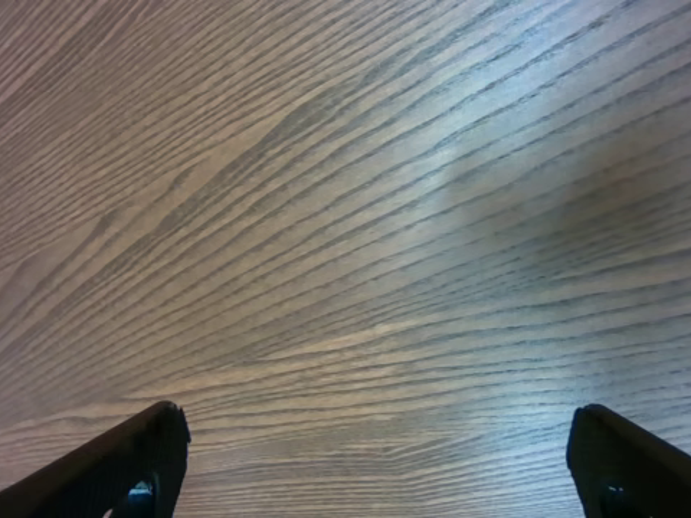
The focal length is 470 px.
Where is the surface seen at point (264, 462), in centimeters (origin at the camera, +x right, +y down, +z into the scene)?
(-5.4, 13.7, 31.7)

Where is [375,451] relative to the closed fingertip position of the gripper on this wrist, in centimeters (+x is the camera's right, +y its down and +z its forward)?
(1.1, 8.0, 18.1)

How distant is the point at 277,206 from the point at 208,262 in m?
0.063

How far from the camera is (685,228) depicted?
178 mm

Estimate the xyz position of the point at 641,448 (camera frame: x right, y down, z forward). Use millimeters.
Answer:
(46, 29, 69)

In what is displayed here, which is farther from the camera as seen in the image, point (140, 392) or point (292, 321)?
point (140, 392)

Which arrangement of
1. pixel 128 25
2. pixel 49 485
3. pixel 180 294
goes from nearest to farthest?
pixel 49 485 < pixel 128 25 < pixel 180 294

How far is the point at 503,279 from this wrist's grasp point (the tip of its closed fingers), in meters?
0.140

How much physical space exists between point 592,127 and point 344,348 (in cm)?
16.6

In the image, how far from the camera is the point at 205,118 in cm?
25.7

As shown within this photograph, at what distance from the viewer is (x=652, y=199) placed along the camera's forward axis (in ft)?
0.591

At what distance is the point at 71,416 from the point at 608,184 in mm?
421

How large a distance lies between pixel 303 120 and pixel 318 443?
194 millimetres

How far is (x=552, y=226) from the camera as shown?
19.9 cm

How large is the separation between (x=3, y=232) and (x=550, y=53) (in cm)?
38.2

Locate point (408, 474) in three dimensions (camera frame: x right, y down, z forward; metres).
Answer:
(0.037, 0.126, 0.271)

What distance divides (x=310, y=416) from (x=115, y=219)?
175mm

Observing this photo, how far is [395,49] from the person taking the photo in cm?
20.6

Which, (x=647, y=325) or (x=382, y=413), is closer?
(x=647, y=325)

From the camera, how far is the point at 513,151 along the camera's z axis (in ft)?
0.647

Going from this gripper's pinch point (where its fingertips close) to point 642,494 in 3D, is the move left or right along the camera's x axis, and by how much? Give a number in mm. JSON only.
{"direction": "right", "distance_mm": 39}

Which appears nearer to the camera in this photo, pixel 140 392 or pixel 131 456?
pixel 131 456

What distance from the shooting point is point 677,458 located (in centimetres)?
6.5

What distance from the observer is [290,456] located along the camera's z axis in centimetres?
30.6

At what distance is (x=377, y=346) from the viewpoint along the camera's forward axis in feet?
0.833

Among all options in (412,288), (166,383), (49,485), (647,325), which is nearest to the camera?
(49,485)

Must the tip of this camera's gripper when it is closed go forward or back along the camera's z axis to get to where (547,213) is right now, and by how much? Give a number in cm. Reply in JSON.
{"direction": "forward", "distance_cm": 10.4}
